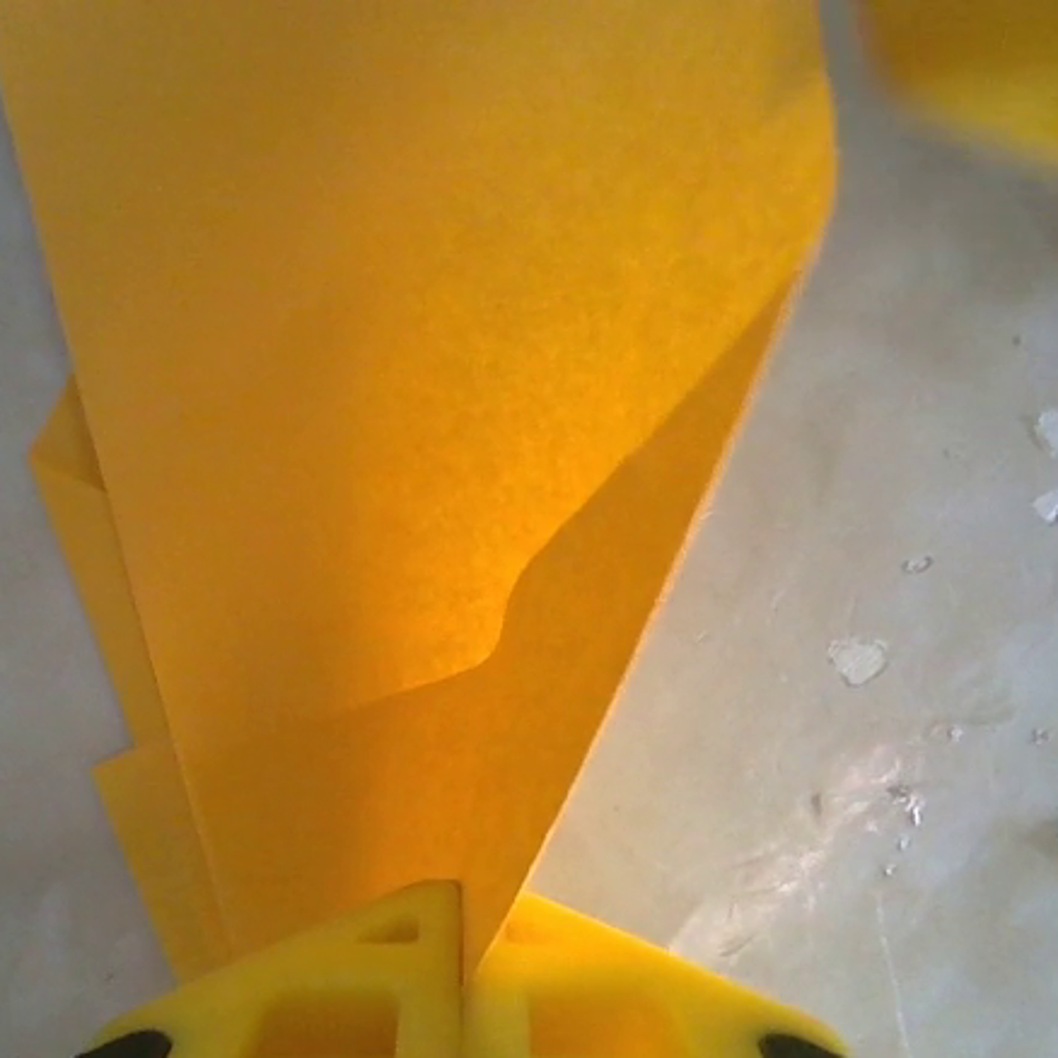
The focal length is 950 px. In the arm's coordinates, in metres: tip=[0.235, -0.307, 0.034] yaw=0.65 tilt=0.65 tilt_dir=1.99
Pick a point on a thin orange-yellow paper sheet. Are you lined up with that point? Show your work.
Thin orange-yellow paper sheet: pixel (426, 276)
Going straight down, the gripper lands at: (432, 902)
Offset right in the image ≈ -0.003 m
Offset up in the image ≈ 0.077 m
Image right, in the arm's axes = (cos(yaw), sin(yaw)) = (cos(0.65), sin(0.65)) = (0.796, 0.605)
Image up, in the arm's axes = (-sin(yaw), cos(yaw)) = (-0.605, 0.796)
Move = offset right × image right + offset up × image up = -0.003 × (0.796, 0.605) + 0.077 × (-0.605, 0.796) = (-0.049, 0.059) m
New position = tip + move = (0.235, -0.307) + (-0.049, 0.059) = (0.186, -0.248) m
Length of the move = √((-0.049)² + 0.059²) = 0.077 m
Lined up (within 0.02 m)? 0.077 ≥ 0.02, so no
